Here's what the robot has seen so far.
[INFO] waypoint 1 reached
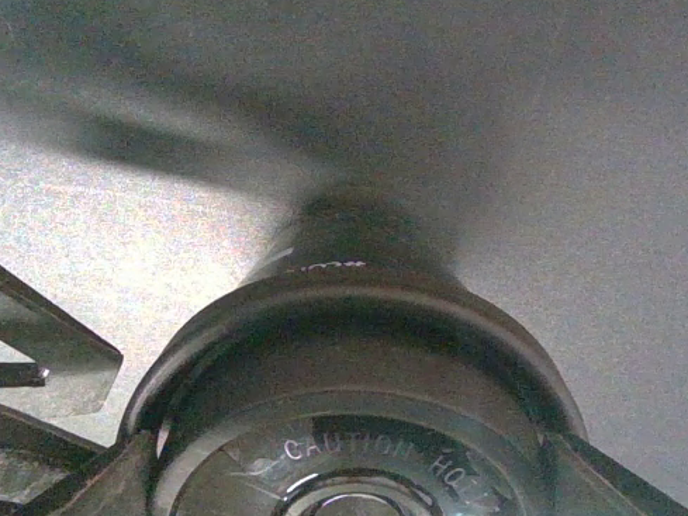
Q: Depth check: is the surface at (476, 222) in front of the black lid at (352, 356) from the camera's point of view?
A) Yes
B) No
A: B)
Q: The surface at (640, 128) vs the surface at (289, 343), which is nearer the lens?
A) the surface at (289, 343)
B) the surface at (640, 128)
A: A)
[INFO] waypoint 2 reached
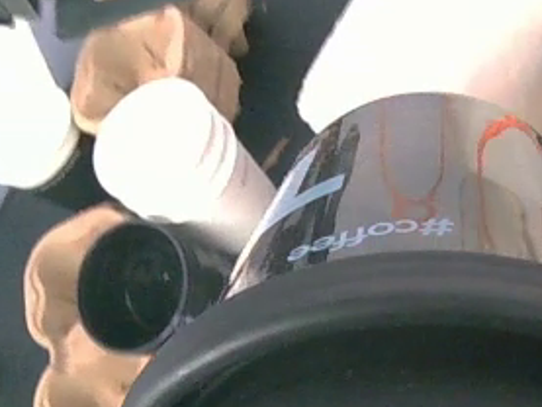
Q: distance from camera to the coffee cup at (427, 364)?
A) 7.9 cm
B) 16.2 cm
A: A)
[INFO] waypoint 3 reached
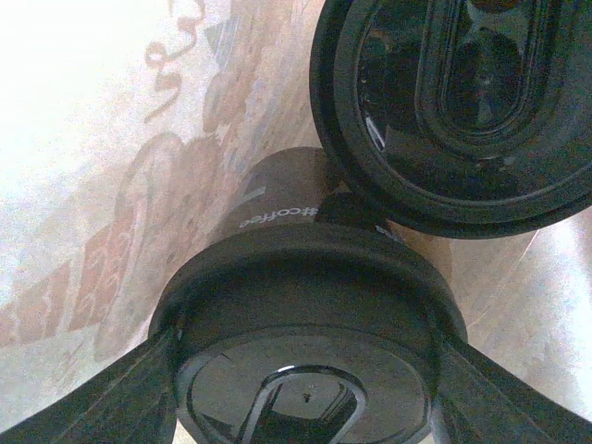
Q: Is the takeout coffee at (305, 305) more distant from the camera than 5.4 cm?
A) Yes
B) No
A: A)
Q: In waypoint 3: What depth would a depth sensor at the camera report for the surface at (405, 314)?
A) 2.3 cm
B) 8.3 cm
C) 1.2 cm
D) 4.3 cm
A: B)
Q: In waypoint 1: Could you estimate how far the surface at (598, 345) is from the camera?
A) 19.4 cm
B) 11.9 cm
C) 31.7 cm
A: A)
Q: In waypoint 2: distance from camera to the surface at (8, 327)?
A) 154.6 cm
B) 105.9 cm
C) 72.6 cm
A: C)
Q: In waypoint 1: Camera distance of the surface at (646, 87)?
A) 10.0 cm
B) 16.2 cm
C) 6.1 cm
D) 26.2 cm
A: B)
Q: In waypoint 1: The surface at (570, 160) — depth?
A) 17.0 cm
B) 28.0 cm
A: A)
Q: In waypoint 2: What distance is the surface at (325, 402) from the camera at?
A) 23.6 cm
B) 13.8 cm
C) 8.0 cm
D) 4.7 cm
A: C)
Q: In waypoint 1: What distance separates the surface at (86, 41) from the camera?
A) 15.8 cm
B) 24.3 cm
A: A)
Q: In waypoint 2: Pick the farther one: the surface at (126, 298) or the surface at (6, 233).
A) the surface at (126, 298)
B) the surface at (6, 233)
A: B)
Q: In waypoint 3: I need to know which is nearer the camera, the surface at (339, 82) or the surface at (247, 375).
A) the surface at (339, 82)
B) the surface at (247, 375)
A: B)
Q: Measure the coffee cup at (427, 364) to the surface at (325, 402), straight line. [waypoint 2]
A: 1.1 cm
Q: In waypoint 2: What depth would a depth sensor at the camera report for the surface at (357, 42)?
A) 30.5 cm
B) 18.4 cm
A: A)
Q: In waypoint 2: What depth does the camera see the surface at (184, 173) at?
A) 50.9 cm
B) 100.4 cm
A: A)
